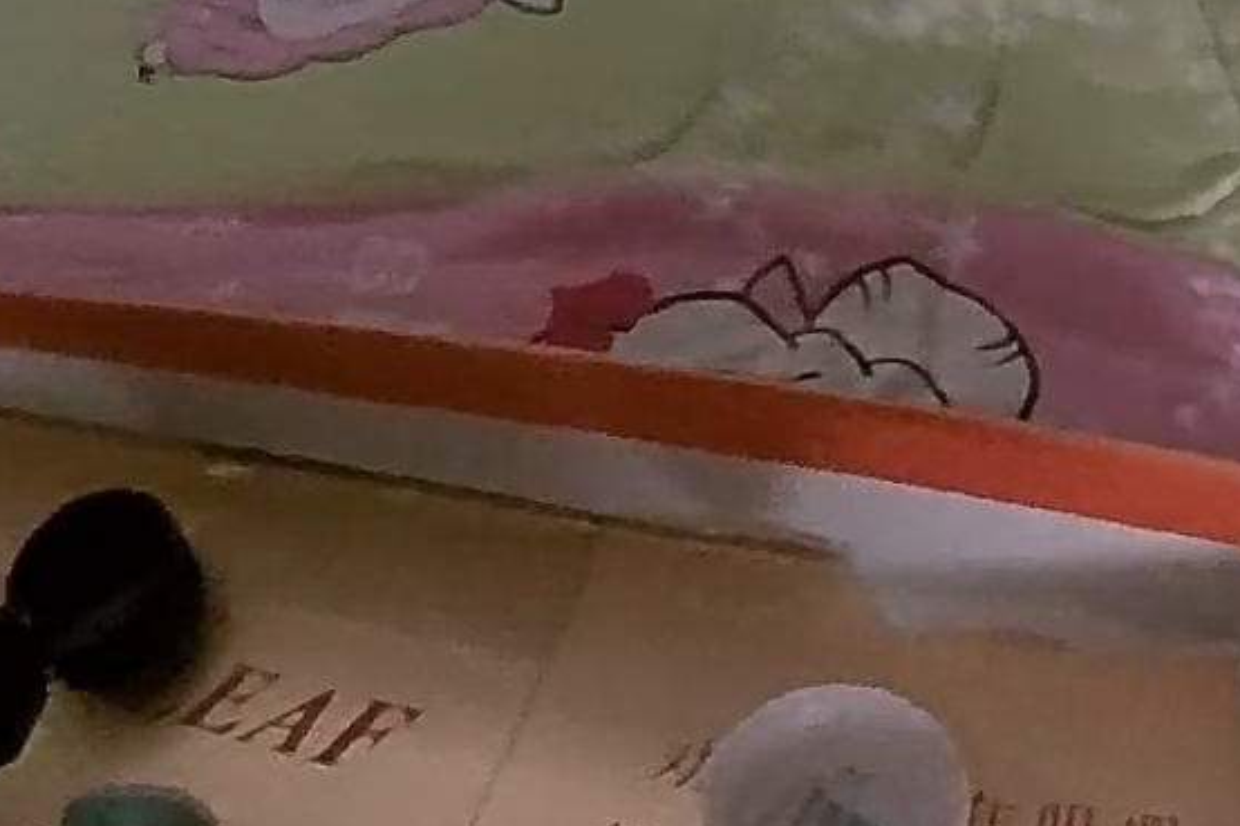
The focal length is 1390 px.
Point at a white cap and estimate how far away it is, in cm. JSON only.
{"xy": [833, 798], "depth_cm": 15.8}
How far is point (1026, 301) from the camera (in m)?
0.218
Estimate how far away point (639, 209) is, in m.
0.237
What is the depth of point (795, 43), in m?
0.265
